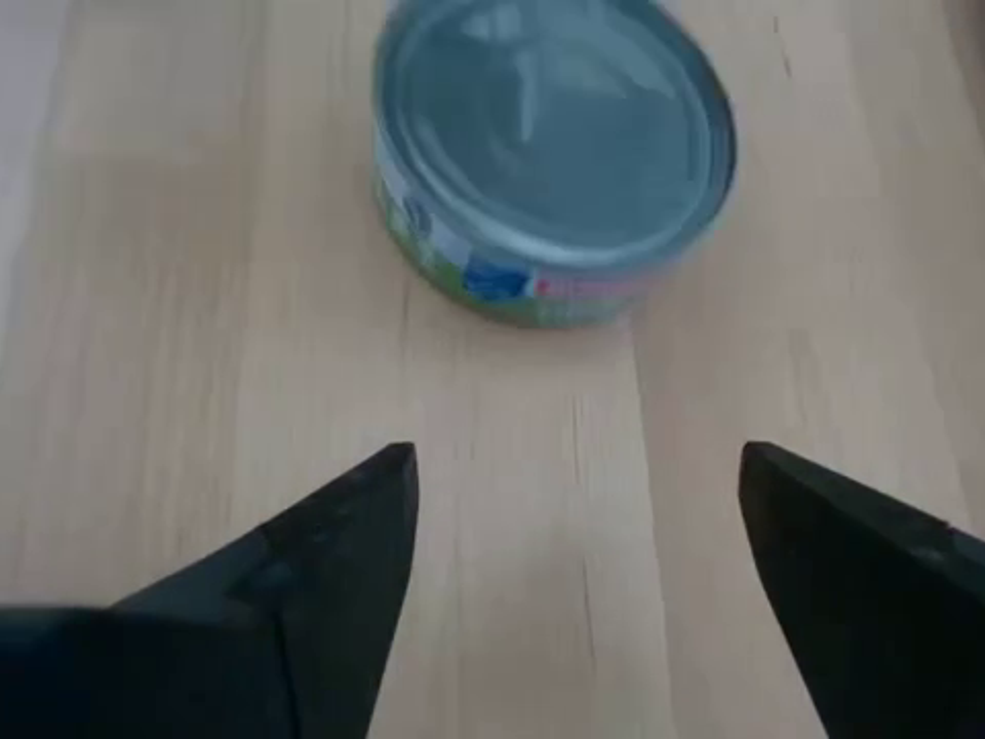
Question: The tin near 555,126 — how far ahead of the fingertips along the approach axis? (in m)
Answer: Approx. 0.06 m.

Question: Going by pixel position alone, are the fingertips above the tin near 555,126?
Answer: No.

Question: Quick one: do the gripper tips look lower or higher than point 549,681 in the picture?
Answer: Higher.

